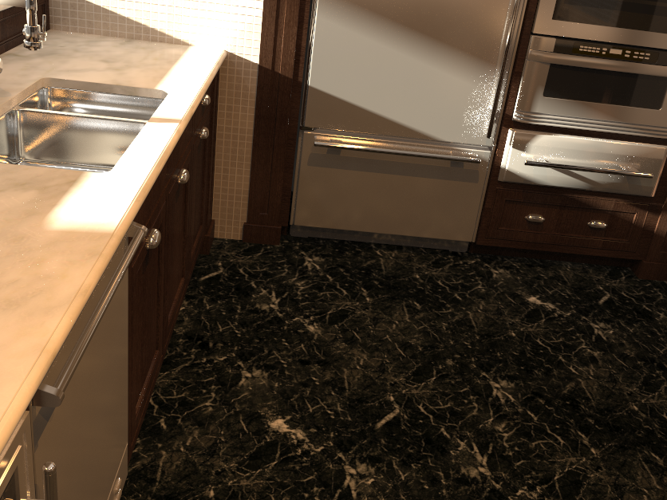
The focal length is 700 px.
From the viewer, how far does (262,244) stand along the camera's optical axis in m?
3.40

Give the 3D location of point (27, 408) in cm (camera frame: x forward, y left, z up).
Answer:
(110, 46, -24)

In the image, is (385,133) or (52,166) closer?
(52,166)

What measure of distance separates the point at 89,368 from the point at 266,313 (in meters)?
1.46

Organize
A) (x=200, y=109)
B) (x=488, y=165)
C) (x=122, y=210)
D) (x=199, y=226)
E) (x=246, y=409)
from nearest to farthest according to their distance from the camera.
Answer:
1. (x=122, y=210)
2. (x=246, y=409)
3. (x=200, y=109)
4. (x=199, y=226)
5. (x=488, y=165)

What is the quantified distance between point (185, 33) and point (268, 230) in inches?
38.6

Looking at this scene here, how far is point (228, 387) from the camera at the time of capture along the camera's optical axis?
8.04 feet

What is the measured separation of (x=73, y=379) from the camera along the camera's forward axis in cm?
133

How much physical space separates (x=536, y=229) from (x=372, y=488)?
1.76 meters

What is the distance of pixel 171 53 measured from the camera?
281 cm

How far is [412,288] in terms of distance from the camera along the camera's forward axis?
3.19m

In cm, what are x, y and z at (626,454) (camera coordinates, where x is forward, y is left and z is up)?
(237, -97, -68)

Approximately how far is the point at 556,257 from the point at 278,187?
4.84 feet

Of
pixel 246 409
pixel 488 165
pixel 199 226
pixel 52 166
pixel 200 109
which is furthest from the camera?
pixel 488 165

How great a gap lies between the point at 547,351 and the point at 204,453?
1.44 m

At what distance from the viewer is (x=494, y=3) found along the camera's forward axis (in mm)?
2915

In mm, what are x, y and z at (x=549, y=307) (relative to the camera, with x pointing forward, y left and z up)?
(3180, -973, -258)

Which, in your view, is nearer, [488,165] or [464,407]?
[464,407]

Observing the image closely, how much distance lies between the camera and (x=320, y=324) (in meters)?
2.85

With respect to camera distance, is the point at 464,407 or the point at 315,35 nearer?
the point at 464,407

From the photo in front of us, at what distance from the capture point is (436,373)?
265cm

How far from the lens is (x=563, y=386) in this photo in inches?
105

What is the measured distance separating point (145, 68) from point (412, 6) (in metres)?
1.14
